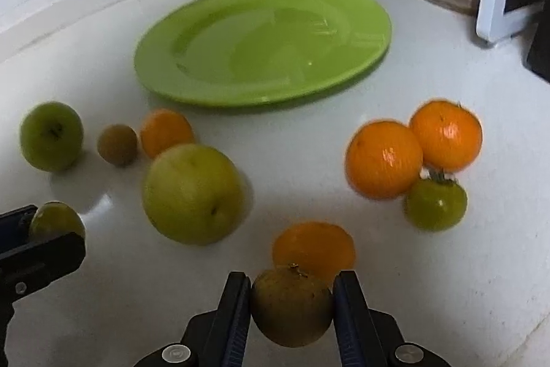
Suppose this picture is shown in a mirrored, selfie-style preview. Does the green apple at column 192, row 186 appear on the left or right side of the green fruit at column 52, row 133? Left.
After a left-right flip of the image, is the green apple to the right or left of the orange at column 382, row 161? Right.
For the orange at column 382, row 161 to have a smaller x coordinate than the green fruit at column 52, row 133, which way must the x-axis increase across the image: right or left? Left.
